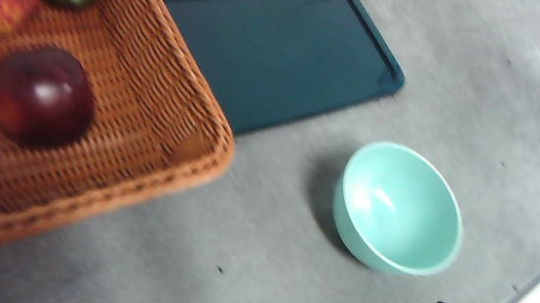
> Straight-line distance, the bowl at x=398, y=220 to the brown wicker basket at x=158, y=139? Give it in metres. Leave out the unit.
0.234
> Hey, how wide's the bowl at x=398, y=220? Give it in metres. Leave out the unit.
0.119
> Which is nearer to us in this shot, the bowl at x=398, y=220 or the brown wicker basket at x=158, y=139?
brown wicker basket
